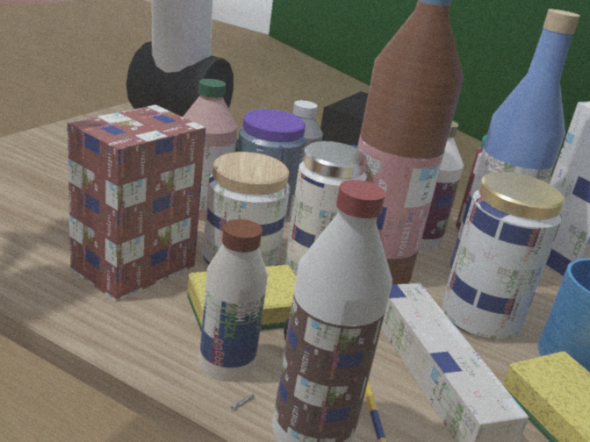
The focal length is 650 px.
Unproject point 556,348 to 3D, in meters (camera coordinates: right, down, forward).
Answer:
(0.248, 0.121, 0.617)

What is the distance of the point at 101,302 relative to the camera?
24.42 inches

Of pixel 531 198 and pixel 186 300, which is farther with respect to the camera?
pixel 186 300

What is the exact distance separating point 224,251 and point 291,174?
292 mm

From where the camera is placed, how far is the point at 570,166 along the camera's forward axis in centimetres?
76.0

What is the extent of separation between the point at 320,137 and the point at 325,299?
46.4 cm

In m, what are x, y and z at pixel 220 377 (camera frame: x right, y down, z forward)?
(-0.062, 0.131, 0.545)

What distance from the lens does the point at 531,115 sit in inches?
25.75

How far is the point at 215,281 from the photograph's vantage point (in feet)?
1.669

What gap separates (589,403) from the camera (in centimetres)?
53.6

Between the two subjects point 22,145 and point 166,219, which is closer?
point 166,219

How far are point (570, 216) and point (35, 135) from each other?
0.730m

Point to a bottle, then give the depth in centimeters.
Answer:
(233, 303), 51.1 centimeters

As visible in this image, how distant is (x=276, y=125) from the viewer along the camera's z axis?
2.501 feet

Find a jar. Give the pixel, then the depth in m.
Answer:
(248,199), 0.641 m

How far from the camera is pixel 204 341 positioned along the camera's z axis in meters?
0.542

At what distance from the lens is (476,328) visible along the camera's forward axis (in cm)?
64.4

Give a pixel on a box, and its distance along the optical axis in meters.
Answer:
[133, 197], 0.587 meters

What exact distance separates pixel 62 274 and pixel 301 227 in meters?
0.241
